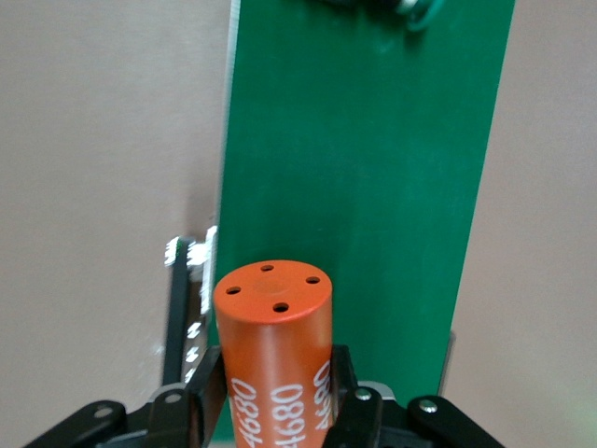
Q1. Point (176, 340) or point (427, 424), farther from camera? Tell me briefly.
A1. I'd go with point (176, 340).

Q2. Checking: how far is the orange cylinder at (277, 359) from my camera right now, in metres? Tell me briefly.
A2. Maybe 0.122 m.

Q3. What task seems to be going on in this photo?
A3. A gripper seems to be holding an orange cylinder, perhaps to pick it up or place it somewhere.

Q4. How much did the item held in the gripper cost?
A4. The photo doesn't show its price, so I can't tell.

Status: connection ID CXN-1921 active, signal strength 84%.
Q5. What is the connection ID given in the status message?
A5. The connection ID is CXN-1921.

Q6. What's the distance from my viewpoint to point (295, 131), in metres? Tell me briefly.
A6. I'd say 0.187 m.

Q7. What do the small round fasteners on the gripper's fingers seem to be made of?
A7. Shiny metal

